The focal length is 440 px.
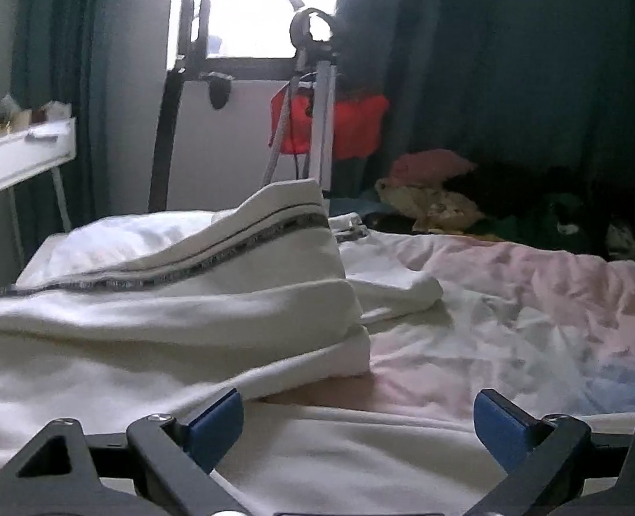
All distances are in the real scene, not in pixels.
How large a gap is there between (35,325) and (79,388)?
88 mm

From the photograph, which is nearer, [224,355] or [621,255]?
[224,355]

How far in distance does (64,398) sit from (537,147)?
1713mm

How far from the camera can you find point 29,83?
1.479 metres

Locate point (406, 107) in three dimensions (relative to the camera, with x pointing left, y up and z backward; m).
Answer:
(-0.317, 0.557, -1.532)

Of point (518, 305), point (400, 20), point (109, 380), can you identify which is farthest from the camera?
point (400, 20)

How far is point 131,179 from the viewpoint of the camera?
5.776ft

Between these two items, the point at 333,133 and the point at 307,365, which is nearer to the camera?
the point at 307,365

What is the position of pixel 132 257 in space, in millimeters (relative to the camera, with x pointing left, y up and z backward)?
(238, 3, -533)

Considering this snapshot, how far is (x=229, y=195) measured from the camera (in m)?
1.733

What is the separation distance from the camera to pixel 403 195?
54.86 inches

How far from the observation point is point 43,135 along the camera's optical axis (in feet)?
4.304

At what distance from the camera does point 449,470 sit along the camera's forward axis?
0.283 metres

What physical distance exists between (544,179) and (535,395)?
1.240 metres

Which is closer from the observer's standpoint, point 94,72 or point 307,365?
point 307,365

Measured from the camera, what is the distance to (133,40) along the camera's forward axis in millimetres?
1553

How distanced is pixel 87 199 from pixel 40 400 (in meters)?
1.598

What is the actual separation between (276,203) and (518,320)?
32.4cm

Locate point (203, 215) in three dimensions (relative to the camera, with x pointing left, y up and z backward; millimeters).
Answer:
(181, 69, -680)

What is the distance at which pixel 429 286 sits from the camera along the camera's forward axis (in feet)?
1.668

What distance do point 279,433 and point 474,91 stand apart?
1536mm

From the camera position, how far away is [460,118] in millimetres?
1542

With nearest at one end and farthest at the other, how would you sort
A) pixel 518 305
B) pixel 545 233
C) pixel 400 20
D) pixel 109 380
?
pixel 109 380 < pixel 518 305 < pixel 545 233 < pixel 400 20
